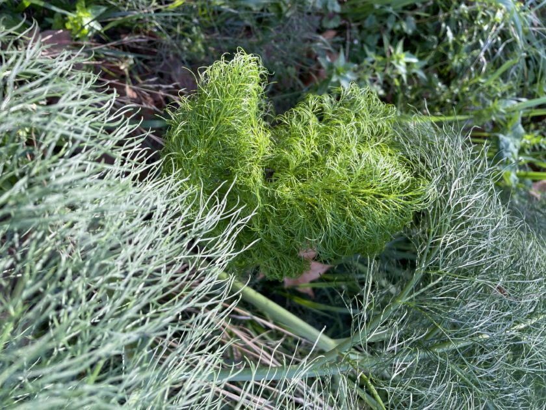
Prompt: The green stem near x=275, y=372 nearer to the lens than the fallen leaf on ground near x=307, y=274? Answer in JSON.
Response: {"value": true}

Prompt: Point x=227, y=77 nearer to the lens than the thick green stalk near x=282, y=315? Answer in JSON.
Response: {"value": true}

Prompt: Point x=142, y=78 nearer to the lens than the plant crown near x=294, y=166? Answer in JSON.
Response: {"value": false}

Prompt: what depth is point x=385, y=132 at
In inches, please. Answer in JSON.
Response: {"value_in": 27.0}

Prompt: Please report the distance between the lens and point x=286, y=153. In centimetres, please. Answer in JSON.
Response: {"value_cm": 62.9}

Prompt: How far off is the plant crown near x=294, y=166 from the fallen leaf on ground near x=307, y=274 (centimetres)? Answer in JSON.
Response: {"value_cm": 21.0}

